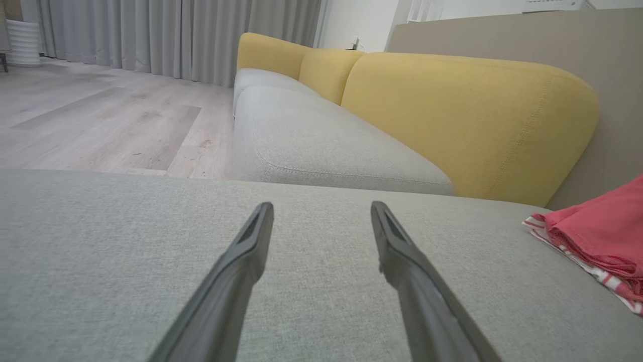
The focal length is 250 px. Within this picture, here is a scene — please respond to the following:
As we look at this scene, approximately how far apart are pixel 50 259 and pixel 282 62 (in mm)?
2652

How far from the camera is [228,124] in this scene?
69.16 inches

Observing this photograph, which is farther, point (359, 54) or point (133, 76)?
point (133, 76)

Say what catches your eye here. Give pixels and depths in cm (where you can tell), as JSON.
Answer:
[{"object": "wooden floor", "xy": [101, 120], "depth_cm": 129.3}, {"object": "yellow backrest", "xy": [467, 120], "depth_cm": 69.9}, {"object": "garment", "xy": [603, 227]}]

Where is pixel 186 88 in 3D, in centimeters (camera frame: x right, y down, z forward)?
(-139.6, -106.3, 250.6)

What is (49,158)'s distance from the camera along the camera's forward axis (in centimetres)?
88.2

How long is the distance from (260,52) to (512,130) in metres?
2.397

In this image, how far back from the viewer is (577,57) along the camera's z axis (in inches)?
27.17

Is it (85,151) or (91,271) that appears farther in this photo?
(85,151)

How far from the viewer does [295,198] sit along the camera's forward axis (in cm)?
29.9

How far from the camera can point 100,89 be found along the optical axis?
71.43 inches

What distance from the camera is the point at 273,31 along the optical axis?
9.955 feet

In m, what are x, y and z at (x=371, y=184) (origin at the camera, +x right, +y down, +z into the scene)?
(0.112, -0.015, 0.546)

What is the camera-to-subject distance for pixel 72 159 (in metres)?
0.904

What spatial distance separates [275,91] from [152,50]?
256.1 centimetres

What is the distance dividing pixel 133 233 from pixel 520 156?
30.42 inches

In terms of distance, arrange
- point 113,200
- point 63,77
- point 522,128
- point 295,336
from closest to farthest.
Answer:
point 295,336
point 113,200
point 522,128
point 63,77

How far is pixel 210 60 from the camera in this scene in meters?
2.966
